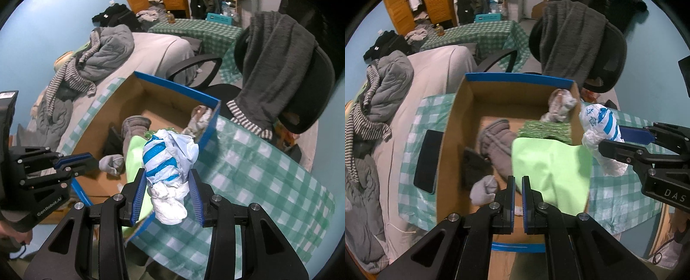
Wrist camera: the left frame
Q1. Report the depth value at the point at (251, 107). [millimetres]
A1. Close to 498 mm.

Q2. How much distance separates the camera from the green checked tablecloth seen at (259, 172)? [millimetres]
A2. Roughly 244 mm.

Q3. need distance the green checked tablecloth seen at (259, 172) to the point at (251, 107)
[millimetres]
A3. About 378 mm, straight-line.

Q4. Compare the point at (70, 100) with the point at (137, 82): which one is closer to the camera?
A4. The point at (137, 82) is nearer.

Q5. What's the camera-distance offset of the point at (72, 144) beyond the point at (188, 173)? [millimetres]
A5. 291 mm, approximately.

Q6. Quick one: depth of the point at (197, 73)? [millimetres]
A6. It's 1284 mm away.

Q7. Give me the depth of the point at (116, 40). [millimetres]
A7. That's 756 mm.

